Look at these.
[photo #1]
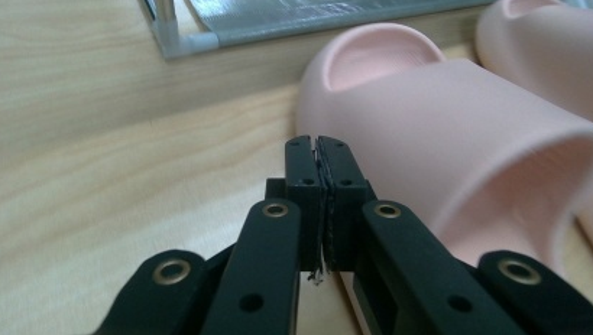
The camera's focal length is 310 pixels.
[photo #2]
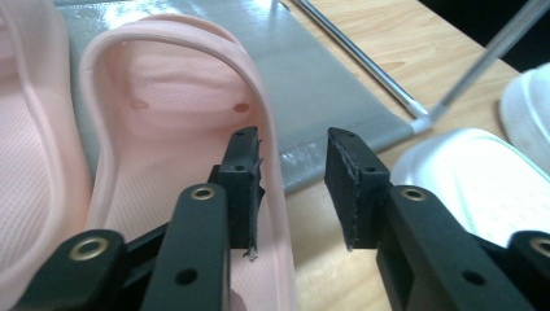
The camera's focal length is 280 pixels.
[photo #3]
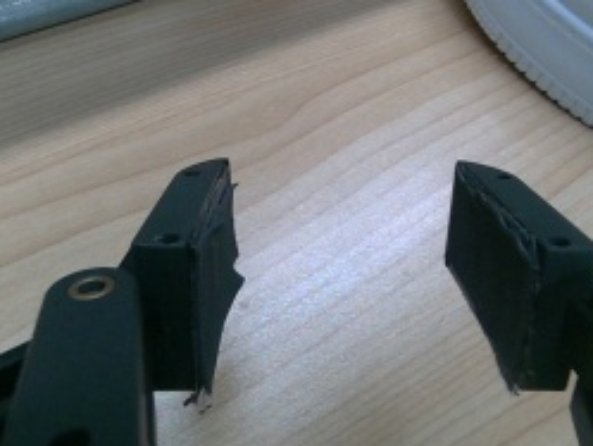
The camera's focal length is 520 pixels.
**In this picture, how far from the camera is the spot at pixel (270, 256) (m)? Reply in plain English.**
0.148 m or so.

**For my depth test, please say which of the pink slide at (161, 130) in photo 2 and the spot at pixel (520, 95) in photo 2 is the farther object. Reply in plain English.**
The farther one is the spot at pixel (520, 95) in photo 2.

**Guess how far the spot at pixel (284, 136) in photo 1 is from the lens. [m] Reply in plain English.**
The spot at pixel (284, 136) in photo 1 sits about 0.182 m away.

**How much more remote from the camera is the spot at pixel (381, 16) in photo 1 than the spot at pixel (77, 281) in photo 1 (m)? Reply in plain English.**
0.137 m farther.

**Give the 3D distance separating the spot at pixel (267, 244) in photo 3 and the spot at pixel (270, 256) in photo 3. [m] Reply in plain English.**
I'd say 0.004 m.

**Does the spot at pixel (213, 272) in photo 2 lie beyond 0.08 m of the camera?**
no

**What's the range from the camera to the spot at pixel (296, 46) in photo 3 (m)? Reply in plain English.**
Estimated at 0.191 m.

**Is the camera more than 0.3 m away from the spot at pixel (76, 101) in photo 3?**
no

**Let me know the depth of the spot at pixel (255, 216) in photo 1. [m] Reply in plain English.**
The spot at pixel (255, 216) in photo 1 sits about 0.073 m away.

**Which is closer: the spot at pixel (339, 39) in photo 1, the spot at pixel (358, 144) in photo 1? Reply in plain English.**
Should be the spot at pixel (358, 144) in photo 1.

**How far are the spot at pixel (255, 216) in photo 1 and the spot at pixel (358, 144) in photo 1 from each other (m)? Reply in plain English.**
Roughly 0.071 m in a straight line.

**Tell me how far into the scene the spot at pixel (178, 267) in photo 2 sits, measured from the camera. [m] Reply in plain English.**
It's roughly 0.052 m from the lens.

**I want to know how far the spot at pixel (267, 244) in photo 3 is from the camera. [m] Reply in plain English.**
0.150 m, roughly.

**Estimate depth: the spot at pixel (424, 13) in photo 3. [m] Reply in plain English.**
0.210 m.

